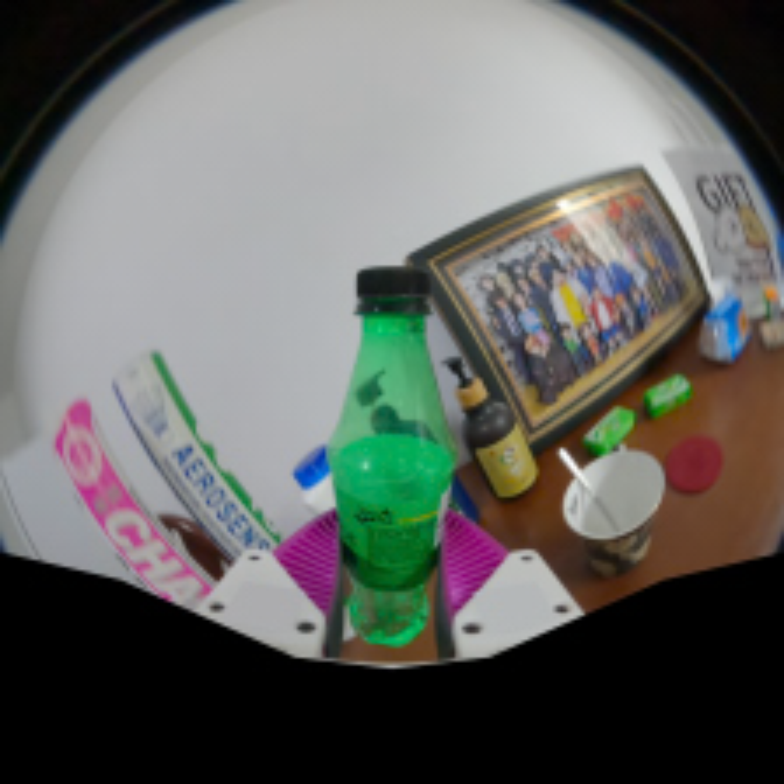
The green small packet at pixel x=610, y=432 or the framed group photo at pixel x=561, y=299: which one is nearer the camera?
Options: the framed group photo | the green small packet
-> the green small packet
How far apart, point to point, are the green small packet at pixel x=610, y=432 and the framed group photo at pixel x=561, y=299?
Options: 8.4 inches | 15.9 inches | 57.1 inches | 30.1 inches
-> 8.4 inches
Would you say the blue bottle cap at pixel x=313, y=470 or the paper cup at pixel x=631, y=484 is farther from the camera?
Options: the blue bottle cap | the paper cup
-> the blue bottle cap
